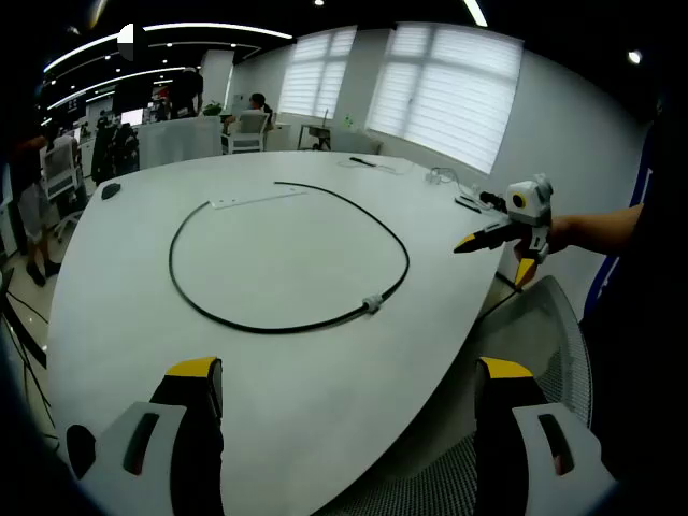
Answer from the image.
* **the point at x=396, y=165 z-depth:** 158cm
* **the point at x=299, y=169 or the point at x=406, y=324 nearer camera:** the point at x=406, y=324
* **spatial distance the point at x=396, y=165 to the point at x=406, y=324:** 152cm
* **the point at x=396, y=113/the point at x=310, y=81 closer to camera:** the point at x=396, y=113
